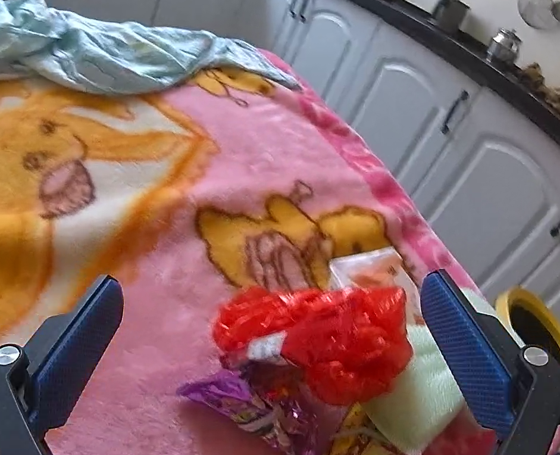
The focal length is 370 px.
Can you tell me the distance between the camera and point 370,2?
965 millimetres

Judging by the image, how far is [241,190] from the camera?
1.117 feet

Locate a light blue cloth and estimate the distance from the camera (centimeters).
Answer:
[18,52], 31.8 centimeters

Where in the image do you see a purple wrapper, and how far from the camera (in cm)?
(256, 409), 18.1 cm

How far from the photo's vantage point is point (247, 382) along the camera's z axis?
6.87 inches

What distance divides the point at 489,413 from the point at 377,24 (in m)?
1.158

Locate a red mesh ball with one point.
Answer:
(327, 337)

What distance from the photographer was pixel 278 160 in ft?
1.328

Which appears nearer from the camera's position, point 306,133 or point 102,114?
point 102,114

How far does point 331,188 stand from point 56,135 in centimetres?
29.5

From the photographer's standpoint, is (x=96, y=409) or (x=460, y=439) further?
(x=460, y=439)

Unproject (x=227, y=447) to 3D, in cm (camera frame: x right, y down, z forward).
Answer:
(-2.9, 12.7, 18.2)

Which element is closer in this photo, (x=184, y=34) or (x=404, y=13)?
(x=184, y=34)

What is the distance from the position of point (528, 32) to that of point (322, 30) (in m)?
0.824

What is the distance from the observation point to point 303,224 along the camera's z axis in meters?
0.343

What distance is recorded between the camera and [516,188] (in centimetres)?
74.4

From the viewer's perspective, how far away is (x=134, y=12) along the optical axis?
1.282 metres

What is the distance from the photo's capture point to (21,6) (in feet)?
1.131

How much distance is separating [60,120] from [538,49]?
1492 millimetres

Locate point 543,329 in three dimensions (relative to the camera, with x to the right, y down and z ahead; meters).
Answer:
(0.449, 0.191, 0.495)
